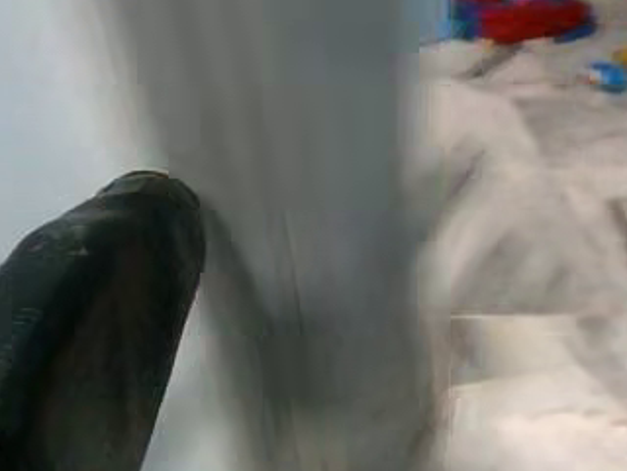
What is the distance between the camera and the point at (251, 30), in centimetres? 9.5
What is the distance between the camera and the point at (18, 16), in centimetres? 9.8
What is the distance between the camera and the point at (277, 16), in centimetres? 9.5
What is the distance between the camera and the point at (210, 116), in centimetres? 10.0
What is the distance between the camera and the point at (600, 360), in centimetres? 98.9
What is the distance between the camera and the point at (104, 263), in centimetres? 7.7
